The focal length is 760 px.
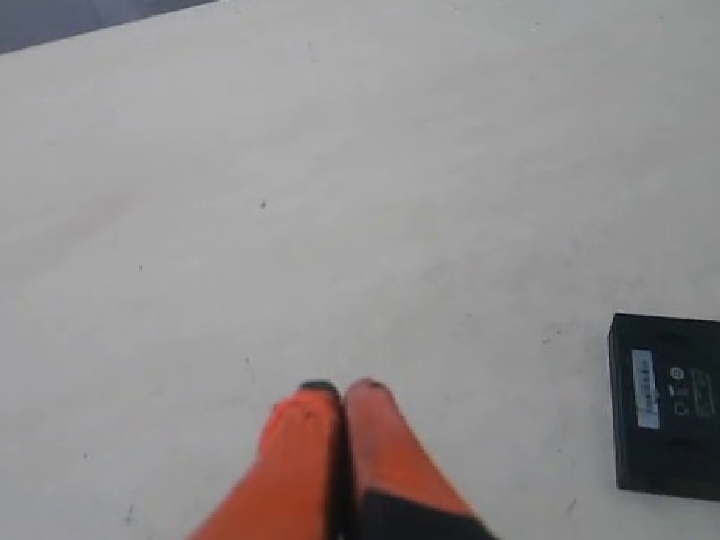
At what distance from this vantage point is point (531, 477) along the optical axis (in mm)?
369

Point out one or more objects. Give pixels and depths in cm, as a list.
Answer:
- box (680, 403): 36.0 cm

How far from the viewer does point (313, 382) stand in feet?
1.324

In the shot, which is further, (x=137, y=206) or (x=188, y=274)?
(x=137, y=206)

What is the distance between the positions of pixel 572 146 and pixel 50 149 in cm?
35.8

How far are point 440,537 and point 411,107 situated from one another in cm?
47.4

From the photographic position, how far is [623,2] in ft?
1.914

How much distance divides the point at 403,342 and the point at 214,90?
0.259m

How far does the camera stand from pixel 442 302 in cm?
43.1

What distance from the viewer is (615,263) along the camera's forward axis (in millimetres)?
437

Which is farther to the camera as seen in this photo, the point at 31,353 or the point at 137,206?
the point at 137,206

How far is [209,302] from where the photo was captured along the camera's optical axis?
1.452 ft

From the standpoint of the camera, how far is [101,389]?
0.414 m

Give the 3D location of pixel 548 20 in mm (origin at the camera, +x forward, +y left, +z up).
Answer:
(576, -143, 189)

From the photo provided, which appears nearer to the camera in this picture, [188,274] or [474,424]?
[474,424]

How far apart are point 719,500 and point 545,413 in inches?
3.22

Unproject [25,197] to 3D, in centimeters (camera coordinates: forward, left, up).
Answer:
(50.5, 22.4, 4.9)

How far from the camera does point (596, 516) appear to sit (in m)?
0.356
